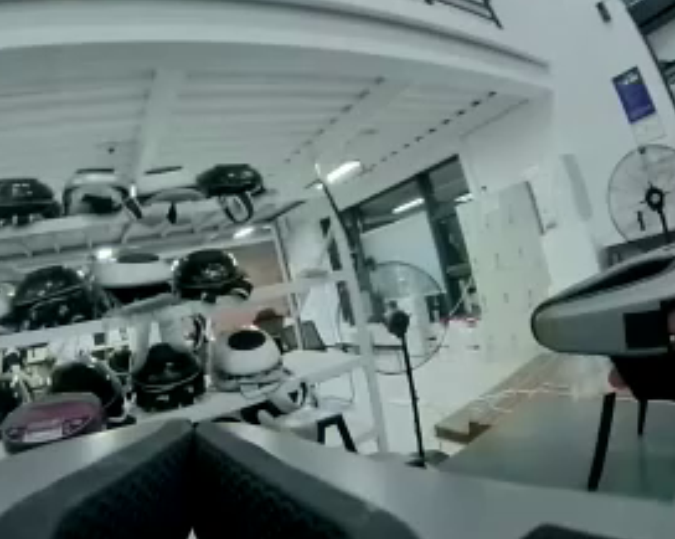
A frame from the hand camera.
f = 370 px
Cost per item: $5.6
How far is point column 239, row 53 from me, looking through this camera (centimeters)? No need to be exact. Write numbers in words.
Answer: one hundred seventy-one centimetres
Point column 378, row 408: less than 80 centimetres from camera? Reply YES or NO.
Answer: NO
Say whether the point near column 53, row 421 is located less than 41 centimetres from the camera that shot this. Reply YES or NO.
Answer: NO
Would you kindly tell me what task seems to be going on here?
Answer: No clear task is visible.
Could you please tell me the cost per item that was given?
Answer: The cost given is $5.6 per item.
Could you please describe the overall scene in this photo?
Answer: This is a bright indoor space with white walls, seen at a tilt from a camera mounted near a dark gripper. On the left, white shelves hold rows of rounded black and white objects, along with a pinkish one. Standing fans, a pale cabinet and a greenish-grey surface can be seen towards the right.
